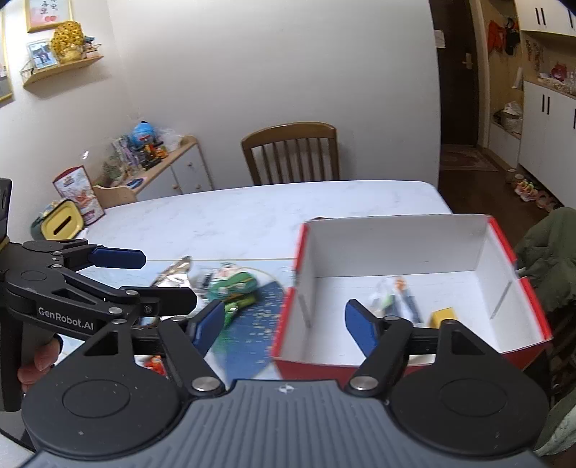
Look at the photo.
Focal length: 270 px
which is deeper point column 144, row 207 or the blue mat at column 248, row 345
point column 144, row 207

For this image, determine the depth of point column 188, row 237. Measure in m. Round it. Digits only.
0.61

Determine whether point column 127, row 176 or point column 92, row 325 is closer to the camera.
point column 92, row 325

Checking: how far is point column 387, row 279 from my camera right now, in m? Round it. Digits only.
0.33

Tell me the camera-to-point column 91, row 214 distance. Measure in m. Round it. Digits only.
0.82

